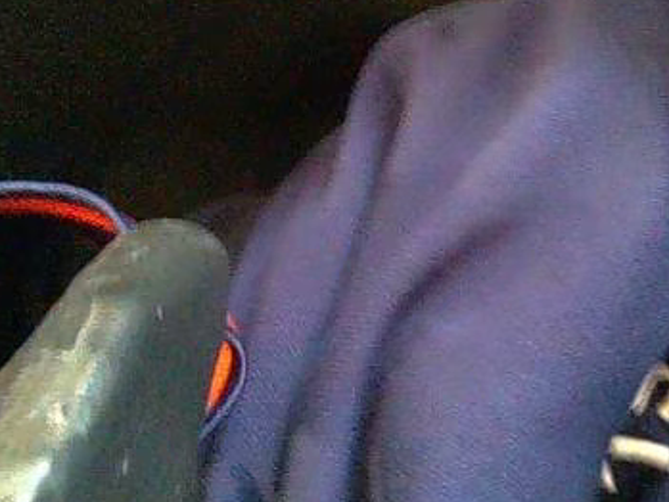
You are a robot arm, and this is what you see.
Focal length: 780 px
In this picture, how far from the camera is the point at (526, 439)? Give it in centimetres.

~10.2 centimetres

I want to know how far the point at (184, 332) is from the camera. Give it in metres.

~0.083 metres

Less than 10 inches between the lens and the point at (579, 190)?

yes

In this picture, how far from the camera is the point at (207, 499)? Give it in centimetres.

~12.2 centimetres

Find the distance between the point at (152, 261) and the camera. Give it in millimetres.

~82 millimetres

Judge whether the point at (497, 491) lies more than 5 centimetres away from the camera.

yes

